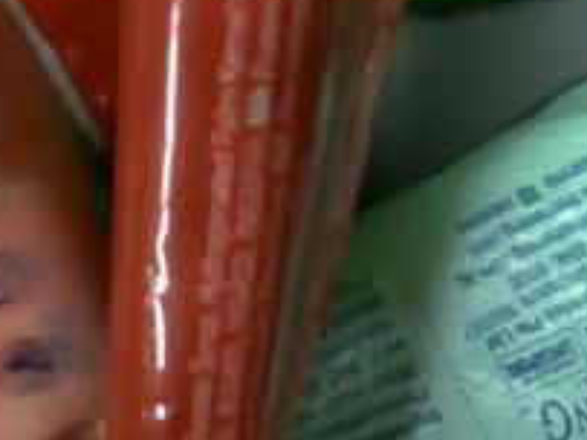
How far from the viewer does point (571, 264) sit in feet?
0.306

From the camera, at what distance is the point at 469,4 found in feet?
0.345

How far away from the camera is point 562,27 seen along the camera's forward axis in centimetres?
10.7

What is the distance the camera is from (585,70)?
4.26 inches

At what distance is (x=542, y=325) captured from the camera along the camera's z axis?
0.310 ft

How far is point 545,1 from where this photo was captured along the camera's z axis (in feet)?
0.348

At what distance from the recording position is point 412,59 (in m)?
0.106

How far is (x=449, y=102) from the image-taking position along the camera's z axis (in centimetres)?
10.7
